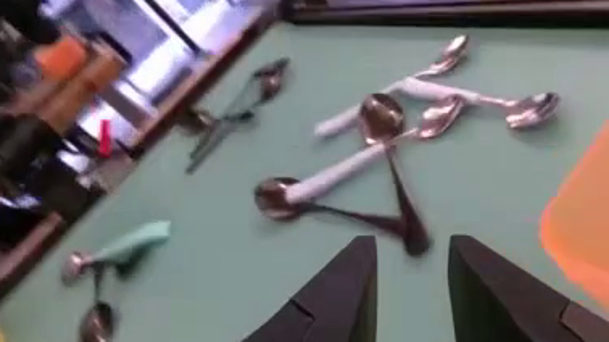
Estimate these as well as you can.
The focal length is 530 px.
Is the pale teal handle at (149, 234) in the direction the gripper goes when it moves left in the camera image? yes
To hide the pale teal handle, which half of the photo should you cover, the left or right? left
